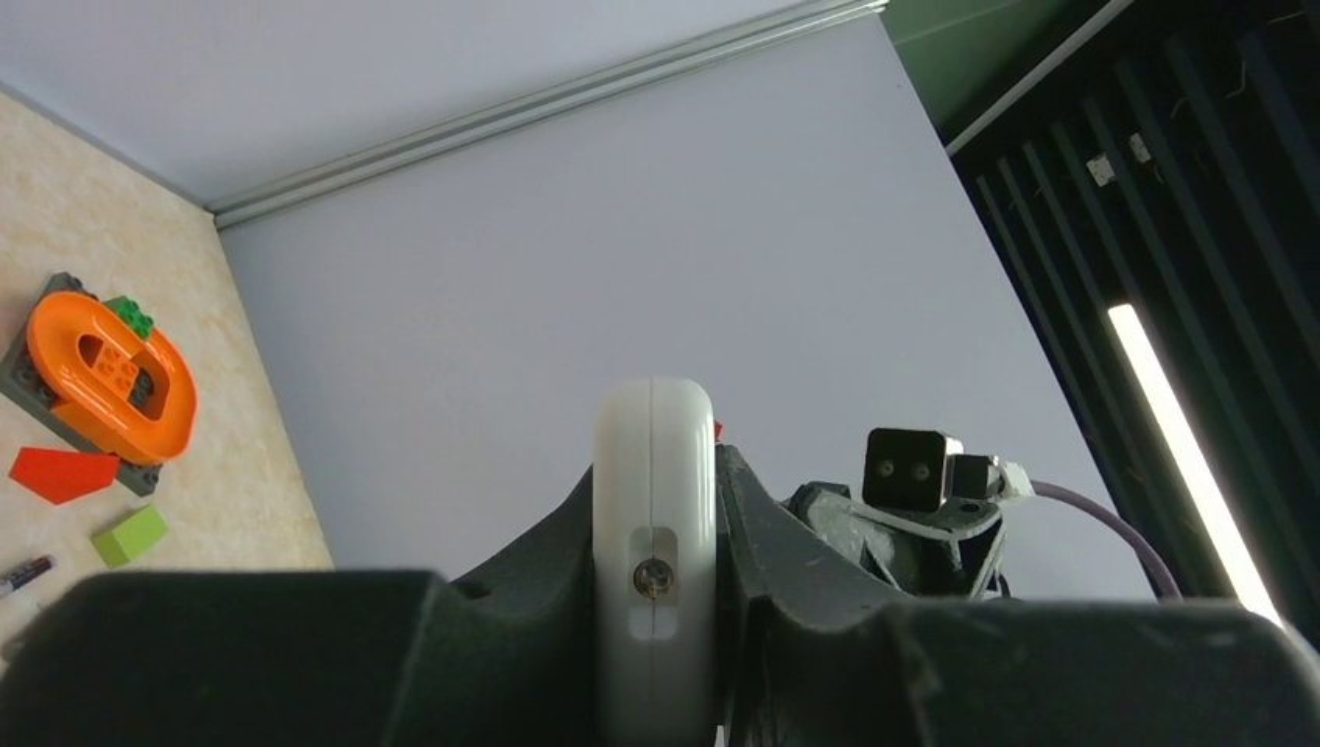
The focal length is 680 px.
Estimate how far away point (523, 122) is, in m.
0.892
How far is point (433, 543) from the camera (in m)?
0.825
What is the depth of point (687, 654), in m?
0.085
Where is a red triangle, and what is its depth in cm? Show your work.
Pixel: (61, 475)
Edge pixels: (61, 502), (66, 451)
Span in pixels = sqrt((66 - 61)^2 + (502 - 451)^2) = 51 px
Actual span ≈ 3.2 cm
Depth = focal length * actual span / span in pixels = 680 * 3.2 / 51 = 42.7 cm
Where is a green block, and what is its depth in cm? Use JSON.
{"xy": [125, 540], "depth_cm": 45.1}
